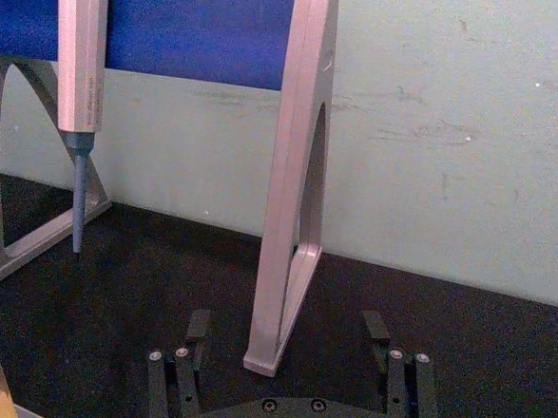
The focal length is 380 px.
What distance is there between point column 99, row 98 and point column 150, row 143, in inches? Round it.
7 inches
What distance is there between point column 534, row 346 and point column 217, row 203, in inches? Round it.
14 inches
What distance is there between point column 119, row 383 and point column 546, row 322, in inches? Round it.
15 inches
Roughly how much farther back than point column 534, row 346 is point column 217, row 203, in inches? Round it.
5 inches
